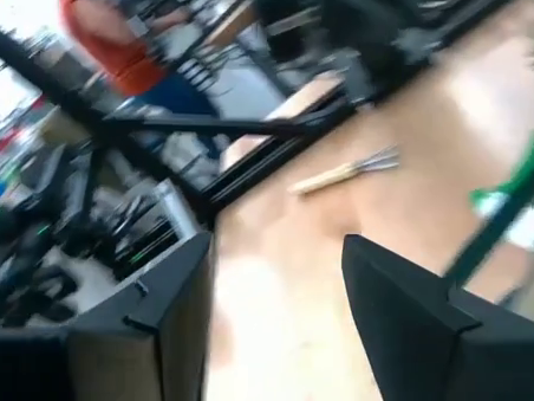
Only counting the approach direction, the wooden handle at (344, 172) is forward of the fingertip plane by 0.351 meters.
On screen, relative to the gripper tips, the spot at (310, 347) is lower.
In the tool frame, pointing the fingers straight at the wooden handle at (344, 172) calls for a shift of 0.109 meters right and 0.093 meters down.
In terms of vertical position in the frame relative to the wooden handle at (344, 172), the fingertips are further down.
